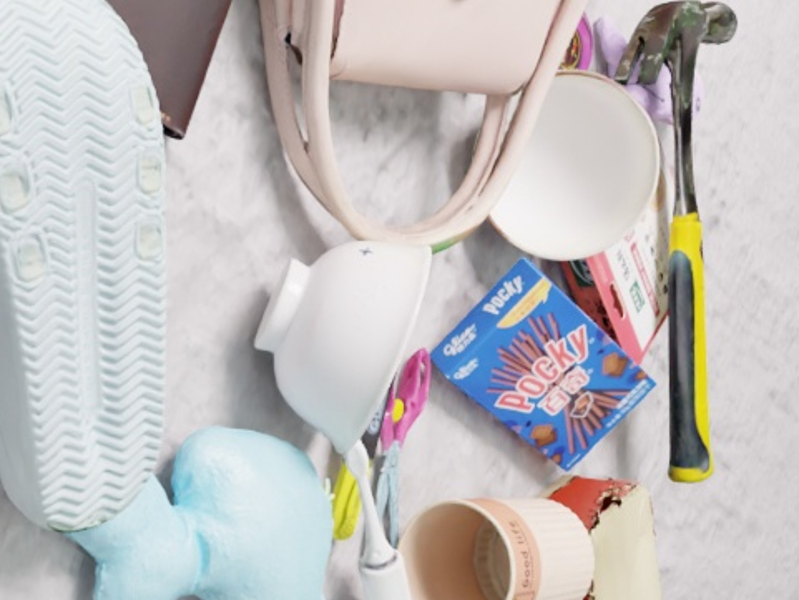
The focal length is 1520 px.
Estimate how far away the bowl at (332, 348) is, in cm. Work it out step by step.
Opposite edges: (422, 245), (327, 439)
Actual size parallel to the image plane ≈ 11.2 cm
Size in pixels = √((422 - 327)² + (439 - 245)²) = 216 px
Depth = focal length · actual size / size in pixels = 1520 · 11.2 / 216 = 78.8 cm
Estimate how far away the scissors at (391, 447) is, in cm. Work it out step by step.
Opposite edges: (423, 349), (385, 538)
Actual size parallel to the image plane ≈ 11.3 cm
Size in pixels = √((423 - 385)² + (538 - 349)²) = 193 px
Depth = focal length · actual size / size in pixels = 1520 · 11.3 / 193 = 89.0 cm
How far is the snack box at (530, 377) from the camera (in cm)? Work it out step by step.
Opposite edges: (472, 307), (605, 436)
Actual size parallel to the image plane ≈ 11.7 cm
Size in pixels = √((605 - 472)² + (436 - 307)²) = 185 px
Depth = focal length · actual size / size in pixels = 1520 · 11.7 / 185 = 96.1 cm
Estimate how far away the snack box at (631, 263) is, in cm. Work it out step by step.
Opposite edges: (659, 147), (659, 331)
Actual size parallel to the image plane ≈ 12.6 cm
Size in pixels = 331 - 147 = 184 px
Depth = focal length · actual size / size in pixels = 1520 · 12.6 / 184 = 104.1 cm
